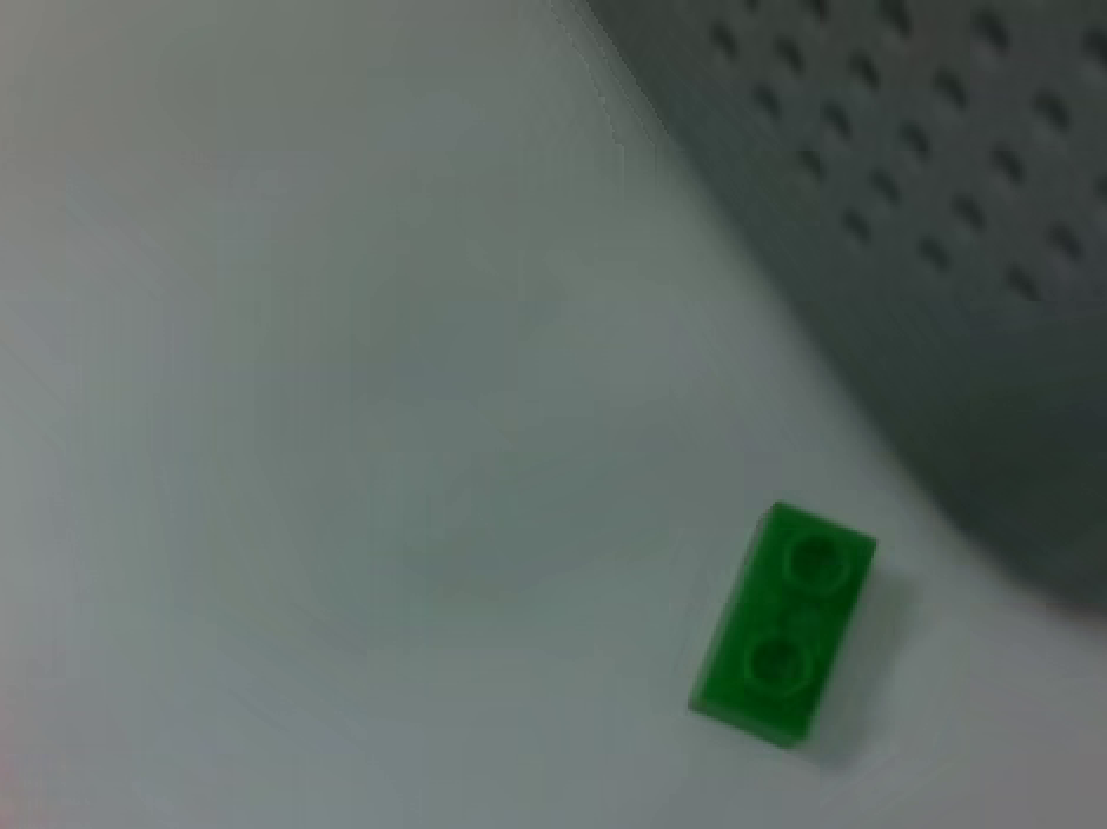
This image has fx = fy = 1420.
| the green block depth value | 20.5 cm |
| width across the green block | 1.7 cm |
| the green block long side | 3.2 cm |
